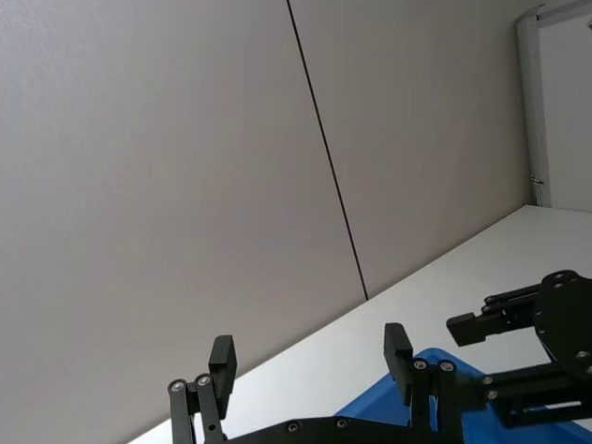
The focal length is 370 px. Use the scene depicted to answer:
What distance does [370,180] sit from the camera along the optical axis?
58.0 centimetres

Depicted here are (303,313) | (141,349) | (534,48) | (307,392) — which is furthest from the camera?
(534,48)

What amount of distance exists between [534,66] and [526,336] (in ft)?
1.77

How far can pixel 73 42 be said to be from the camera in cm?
38.0

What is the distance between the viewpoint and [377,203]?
0.60 m

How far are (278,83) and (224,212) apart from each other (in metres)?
0.18

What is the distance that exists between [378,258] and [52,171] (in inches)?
18.56

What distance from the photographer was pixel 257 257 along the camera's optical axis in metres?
0.51

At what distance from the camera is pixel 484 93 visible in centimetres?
67.1

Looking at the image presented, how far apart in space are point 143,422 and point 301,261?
0.971 ft

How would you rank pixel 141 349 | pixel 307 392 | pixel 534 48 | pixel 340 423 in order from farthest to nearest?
pixel 534 48 > pixel 141 349 > pixel 307 392 > pixel 340 423

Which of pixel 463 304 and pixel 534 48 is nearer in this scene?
pixel 463 304

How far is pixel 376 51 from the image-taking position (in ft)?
1.81

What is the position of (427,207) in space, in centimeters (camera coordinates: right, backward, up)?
(23.2, -65.0, 2.6)

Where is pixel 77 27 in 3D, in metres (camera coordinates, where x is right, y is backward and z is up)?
(-0.227, -0.380, 0.202)

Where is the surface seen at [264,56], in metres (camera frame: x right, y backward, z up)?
(-0.040, -0.474, 0.213)

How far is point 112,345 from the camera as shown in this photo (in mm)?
439

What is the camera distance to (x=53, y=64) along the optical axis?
37.4cm

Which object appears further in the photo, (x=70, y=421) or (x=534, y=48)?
(x=534, y=48)

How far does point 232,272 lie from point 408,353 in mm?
366

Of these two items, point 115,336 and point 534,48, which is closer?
point 115,336

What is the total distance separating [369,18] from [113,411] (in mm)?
635

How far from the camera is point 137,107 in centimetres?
41.5
